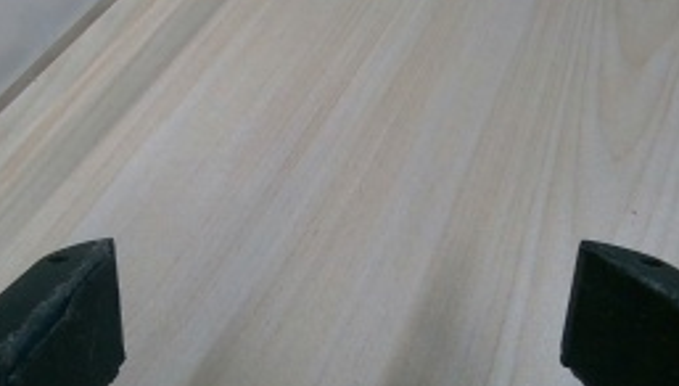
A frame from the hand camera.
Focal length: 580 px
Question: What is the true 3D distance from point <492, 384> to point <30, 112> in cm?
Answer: Just about 14.0 cm.

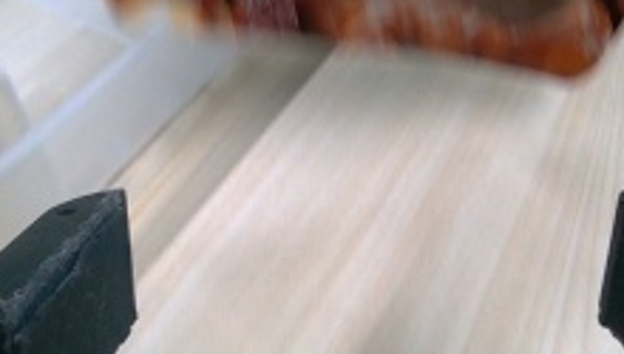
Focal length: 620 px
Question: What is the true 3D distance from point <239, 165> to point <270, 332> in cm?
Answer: Just about 6.3 cm.

